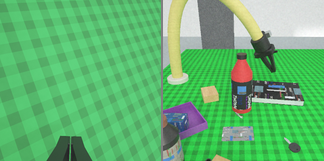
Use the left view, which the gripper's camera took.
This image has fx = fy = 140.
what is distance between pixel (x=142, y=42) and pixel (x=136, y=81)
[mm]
Estimated: 90 mm.
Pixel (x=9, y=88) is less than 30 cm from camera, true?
Yes.
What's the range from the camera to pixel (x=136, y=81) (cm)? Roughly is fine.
25 cm from the camera.
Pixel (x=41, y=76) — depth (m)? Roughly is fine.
Its depth is about 0.18 m.
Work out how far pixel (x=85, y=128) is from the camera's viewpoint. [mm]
Roughly 187 mm.
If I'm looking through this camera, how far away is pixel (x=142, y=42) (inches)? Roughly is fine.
Looks like 11 in.
